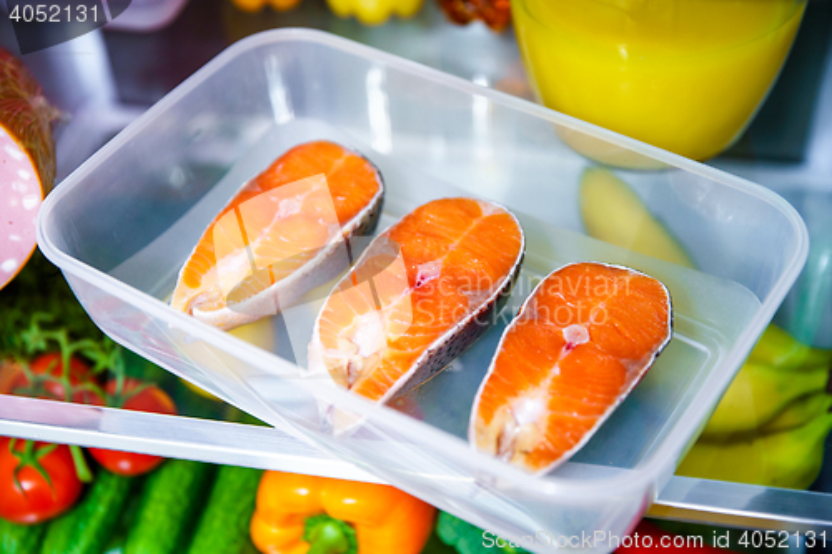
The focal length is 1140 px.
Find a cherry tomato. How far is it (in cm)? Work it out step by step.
Position in the image: (135, 403)
Edges: (122, 474), (143, 383)
Apparent span = √((143 − 122)² + (474 − 383)²) = 93 px
Real span ≈ 4.4 cm
Distance from the camera = focal length × real span ÷ apparent span = 1140 × 4.4 ÷ 93 = 53.9 cm
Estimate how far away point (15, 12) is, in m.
0.59
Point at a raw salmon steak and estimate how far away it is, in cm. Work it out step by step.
Position in the image: (418, 296)
Edges: (331, 378), (508, 212)
Apparent span = √((508 − 331)² + (378 − 212)²) = 243 px
Real span ≈ 10.5 cm
Distance from the camera = focal length × real span ÷ apparent span = 1140 × 10.5 ÷ 243 = 49.3 cm
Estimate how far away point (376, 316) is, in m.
0.49
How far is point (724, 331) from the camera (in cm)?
50.4
